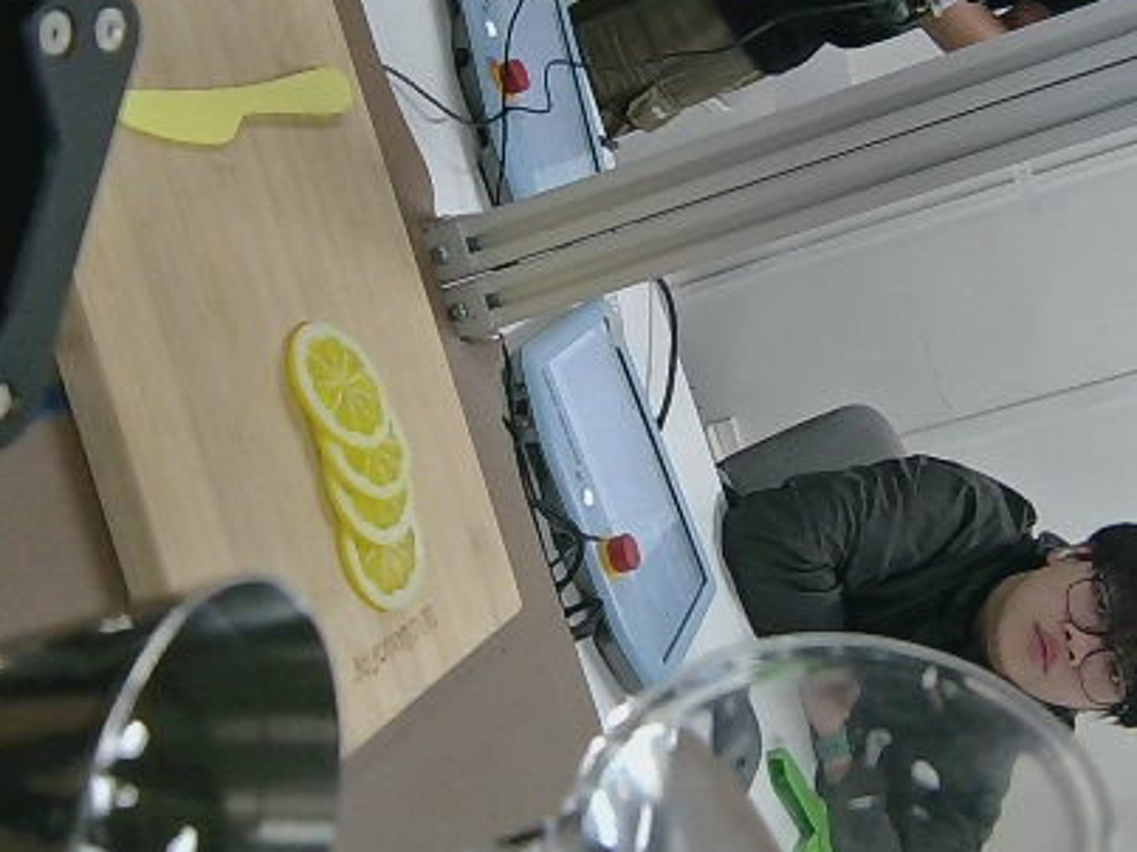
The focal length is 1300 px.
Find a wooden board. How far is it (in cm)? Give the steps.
Location: (215, 246)
Edge pixels: (188, 146), (366, 738)
Apparent size = √((366 − 188)² + (738 − 146)²) = 618 px
True size ≈ 24.1 cm
Distance = focal length × true size ÷ apparent size = 1300 × 24.1 ÷ 618 = 50.7 cm
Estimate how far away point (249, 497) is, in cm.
48.2
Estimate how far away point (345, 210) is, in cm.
61.0
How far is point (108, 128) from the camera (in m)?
0.16
